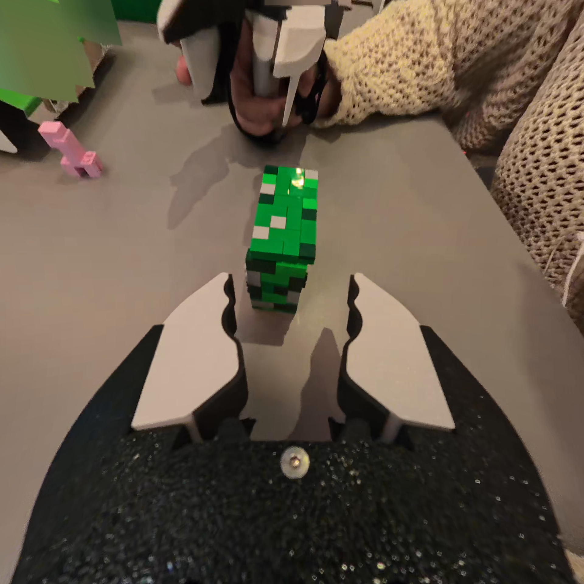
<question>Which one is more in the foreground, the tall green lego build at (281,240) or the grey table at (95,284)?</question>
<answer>The tall green lego build is in front.</answer>
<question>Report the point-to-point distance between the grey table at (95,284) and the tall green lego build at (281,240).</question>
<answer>That's roughly 145 millimeters.</answer>
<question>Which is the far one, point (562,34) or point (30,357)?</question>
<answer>Point (562,34), by depth.</answer>
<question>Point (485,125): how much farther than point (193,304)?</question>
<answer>Approximately 214 millimeters.</answer>
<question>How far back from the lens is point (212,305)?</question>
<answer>Looks like 100 millimeters.</answer>
